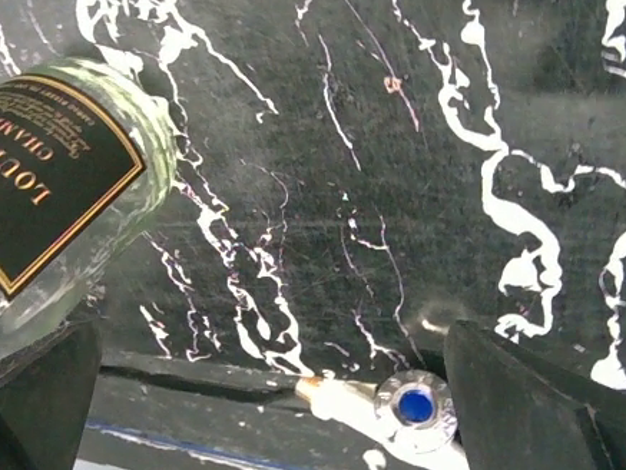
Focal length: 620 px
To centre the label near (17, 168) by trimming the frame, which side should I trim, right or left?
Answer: right
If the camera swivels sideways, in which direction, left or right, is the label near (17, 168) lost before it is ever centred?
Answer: right
